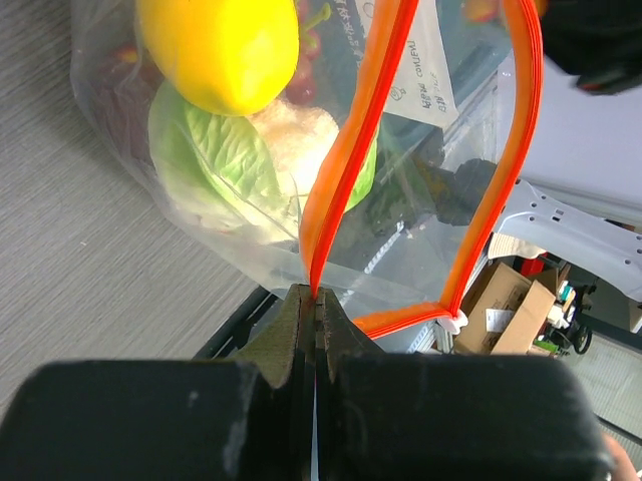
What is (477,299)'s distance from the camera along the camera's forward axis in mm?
1336

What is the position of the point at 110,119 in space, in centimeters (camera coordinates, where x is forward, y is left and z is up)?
(26.4, 14.3, 8.3)

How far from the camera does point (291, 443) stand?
0.062 m

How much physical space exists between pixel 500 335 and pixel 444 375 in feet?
4.708

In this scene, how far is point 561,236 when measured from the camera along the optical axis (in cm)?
47.7

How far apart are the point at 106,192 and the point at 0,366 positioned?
0.473 feet

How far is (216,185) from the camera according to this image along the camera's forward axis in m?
0.192

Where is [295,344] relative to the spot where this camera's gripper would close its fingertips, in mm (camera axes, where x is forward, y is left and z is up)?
(-62, 3, -4)

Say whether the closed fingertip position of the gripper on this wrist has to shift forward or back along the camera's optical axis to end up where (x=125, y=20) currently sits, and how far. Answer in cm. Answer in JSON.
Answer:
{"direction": "forward", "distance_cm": 9.2}

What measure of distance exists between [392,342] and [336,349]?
2.235 feet

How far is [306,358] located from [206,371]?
0.050 metres

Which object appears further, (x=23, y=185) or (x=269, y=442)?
(x=23, y=185)

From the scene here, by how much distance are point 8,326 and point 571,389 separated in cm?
34.4

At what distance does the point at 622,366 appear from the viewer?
11.753ft

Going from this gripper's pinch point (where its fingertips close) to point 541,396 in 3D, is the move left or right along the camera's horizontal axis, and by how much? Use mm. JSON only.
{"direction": "right", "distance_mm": 22}

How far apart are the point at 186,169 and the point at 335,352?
0.144 meters

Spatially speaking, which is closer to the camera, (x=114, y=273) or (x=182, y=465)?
(x=182, y=465)

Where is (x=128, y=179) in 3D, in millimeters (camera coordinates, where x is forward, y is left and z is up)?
(300, 148, 48)

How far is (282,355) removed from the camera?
0.265 ft

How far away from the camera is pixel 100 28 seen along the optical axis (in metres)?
0.243

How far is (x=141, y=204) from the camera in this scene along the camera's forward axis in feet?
1.032

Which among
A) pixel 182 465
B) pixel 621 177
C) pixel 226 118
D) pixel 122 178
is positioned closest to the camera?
pixel 182 465

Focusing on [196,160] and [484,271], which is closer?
[196,160]

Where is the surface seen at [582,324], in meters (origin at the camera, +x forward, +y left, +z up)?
(3.601, -2.406, -0.753)

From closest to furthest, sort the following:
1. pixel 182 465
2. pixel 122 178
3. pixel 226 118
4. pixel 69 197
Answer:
pixel 182 465 → pixel 226 118 → pixel 69 197 → pixel 122 178

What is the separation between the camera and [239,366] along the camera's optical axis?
0.111 ft

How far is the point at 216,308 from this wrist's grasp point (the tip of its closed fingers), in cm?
29.0
